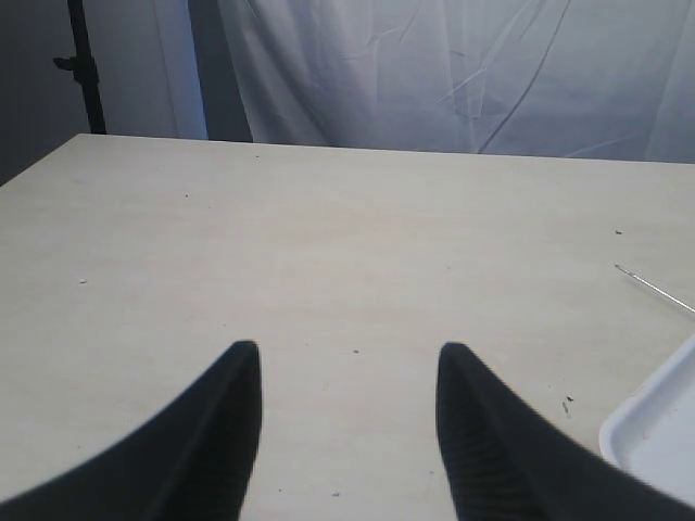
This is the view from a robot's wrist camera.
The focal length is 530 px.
Prompt: Which direction and how far sideways to align the fingertips with the metal skewer located at (651, 286)? A rough figure will do.
Response: 242 mm to the right, more or less.

